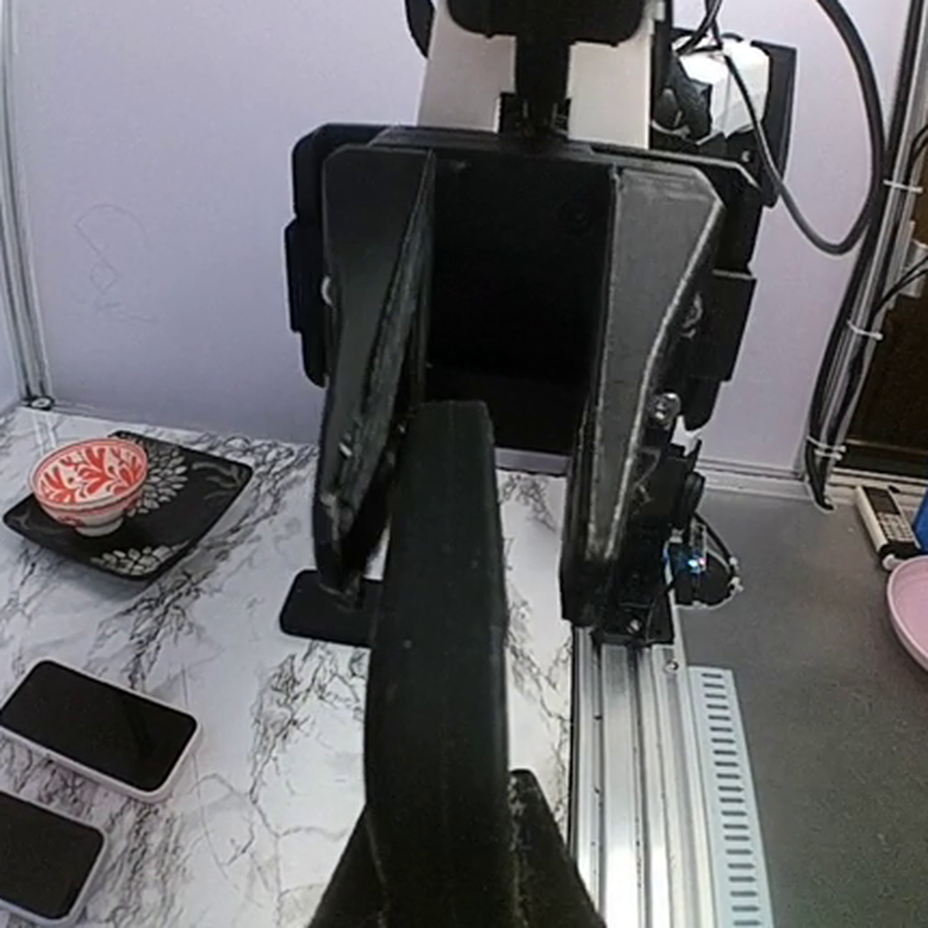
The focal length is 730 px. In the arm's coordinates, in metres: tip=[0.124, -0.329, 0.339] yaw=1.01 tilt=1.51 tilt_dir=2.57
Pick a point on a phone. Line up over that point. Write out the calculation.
Phone: at (26, 858)
Spot straight below the gripper: (455, 803)
Offset right in the image ~ -0.236 m
Offset up in the image ~ 0.114 m, ignoring height (the point only appears below the landing spot because of the viewpoint)
Image right, in the arm's axes = (cos(yaw), sin(yaw)) = (cos(1.01), sin(1.01)) = (0.532, 0.847)
Image up, in the arm's axes = (-sin(yaw), cos(yaw)) = (-0.847, 0.532)
Move = offset right * image right + offset up * image up = -0.236 * (0.532, 0.847) + 0.114 * (-0.847, 0.532) = (-0.222, -0.139) m
New position = tip + move = (0.124, -0.329) + (-0.222, -0.139) = (-0.098, -0.468) m
Length of the move = sqrt((-0.222)**2 + (-0.139)**2) = 0.262 m
Lined up before moving (within 0.02 m)? 0.262 >= 0.02, so no
